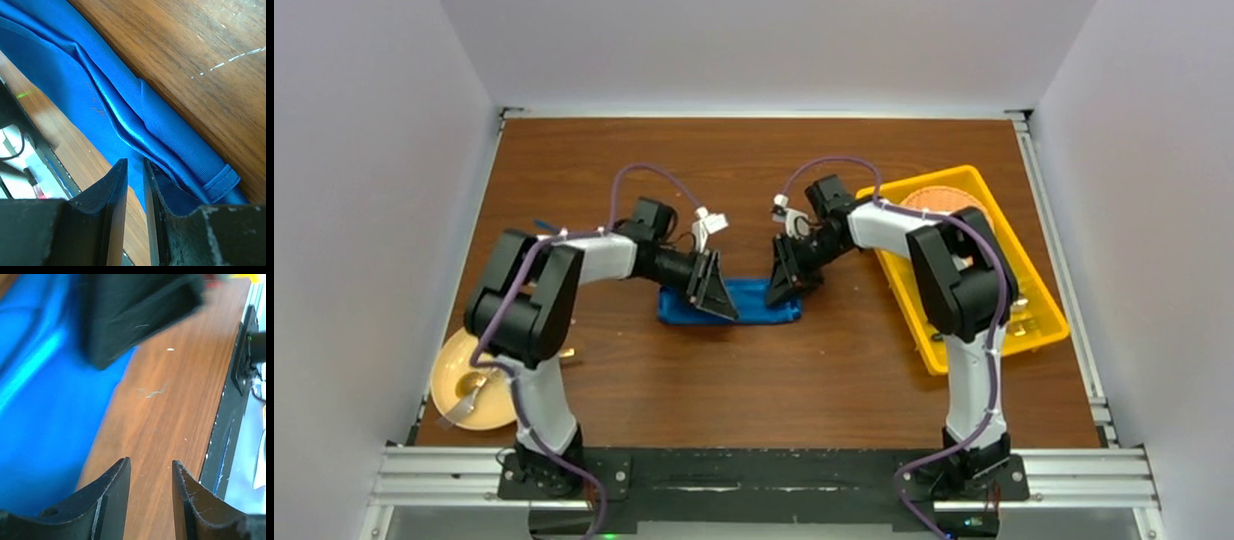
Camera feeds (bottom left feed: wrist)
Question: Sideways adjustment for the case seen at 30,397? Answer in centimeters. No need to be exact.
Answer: left 7

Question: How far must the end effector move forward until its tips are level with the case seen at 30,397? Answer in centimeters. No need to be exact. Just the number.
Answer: 2

